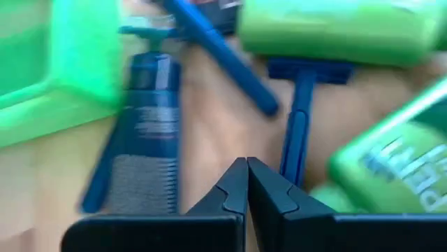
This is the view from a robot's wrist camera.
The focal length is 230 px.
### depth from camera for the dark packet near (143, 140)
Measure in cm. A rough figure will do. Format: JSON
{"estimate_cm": 11}

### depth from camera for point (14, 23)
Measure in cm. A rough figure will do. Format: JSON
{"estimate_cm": 17}

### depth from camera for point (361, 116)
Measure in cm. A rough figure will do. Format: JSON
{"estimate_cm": 11}

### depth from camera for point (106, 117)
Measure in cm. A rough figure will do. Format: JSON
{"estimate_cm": 14}

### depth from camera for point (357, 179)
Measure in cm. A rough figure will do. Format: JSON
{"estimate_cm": 8}

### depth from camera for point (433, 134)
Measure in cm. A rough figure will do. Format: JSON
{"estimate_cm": 8}

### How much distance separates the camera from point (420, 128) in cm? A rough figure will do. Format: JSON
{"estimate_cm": 8}

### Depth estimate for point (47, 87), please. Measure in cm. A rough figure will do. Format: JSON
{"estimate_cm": 9}

